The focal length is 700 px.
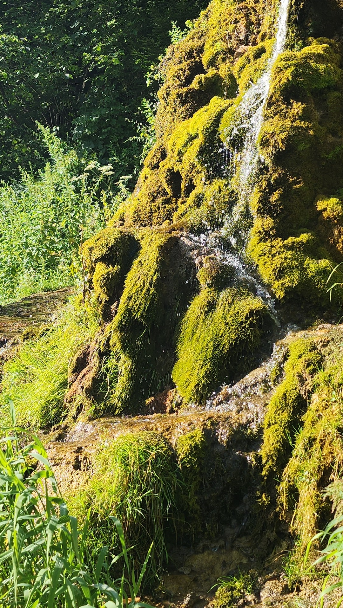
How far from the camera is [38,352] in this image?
538cm

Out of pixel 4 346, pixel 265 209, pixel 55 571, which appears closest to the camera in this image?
pixel 55 571

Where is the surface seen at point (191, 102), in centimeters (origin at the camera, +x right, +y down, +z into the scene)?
(16, -163, 547)

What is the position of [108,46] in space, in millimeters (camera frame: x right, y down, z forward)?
(-1268, -5149, 13558)

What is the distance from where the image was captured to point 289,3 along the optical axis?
475cm

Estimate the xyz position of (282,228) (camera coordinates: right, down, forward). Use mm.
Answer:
(665, -458, 4123)

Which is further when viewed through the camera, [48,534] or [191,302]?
[191,302]

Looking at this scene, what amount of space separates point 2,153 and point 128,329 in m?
11.1

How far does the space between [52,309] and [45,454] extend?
4142 millimetres

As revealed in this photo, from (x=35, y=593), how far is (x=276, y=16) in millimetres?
4323

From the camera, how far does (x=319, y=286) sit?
3.85 m

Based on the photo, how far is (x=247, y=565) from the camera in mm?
3231

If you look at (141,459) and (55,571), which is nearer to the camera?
(55,571)

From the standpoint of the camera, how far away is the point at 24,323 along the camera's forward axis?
6204 millimetres

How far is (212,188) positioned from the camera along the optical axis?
15.2 feet

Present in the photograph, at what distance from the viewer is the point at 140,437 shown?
3.51m

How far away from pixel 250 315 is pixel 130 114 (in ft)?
33.5

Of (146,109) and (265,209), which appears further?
(146,109)

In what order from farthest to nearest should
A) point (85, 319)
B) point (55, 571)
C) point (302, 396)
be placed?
point (85, 319)
point (302, 396)
point (55, 571)

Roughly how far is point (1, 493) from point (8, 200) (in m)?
7.25

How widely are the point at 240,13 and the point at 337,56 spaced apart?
1.17m

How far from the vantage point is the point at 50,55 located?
44.5 ft

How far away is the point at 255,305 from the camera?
394cm
